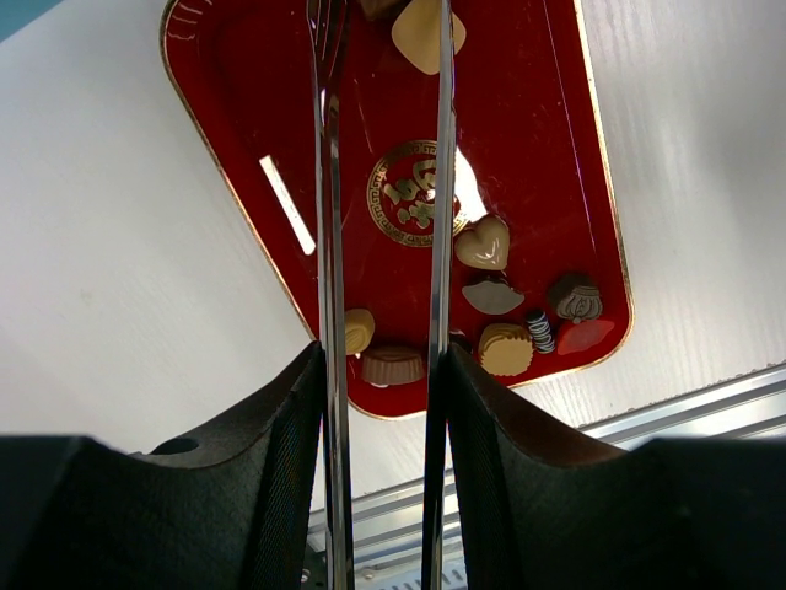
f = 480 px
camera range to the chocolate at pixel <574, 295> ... 255 mm
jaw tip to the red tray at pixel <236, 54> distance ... 159 mm
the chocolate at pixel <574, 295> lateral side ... right
